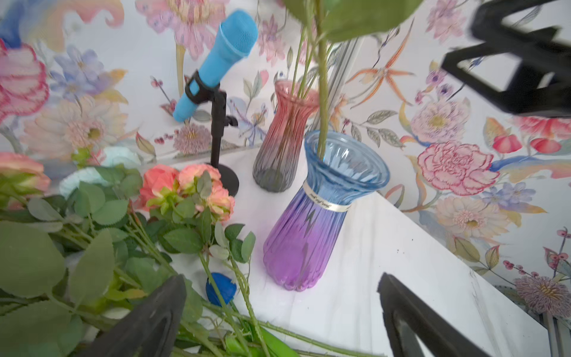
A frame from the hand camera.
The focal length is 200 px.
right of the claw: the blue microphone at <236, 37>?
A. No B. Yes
A

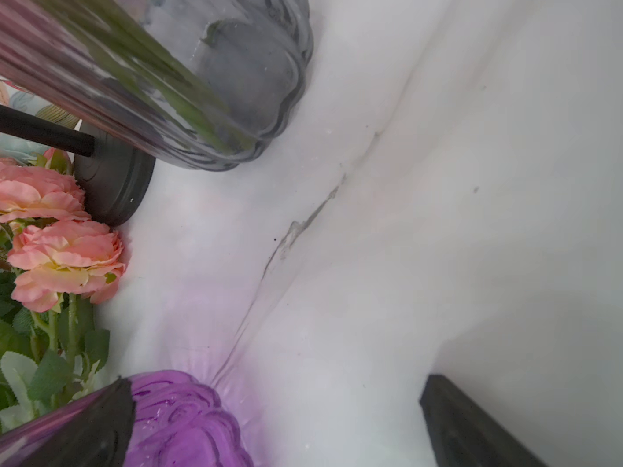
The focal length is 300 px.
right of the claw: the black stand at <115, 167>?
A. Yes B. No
B

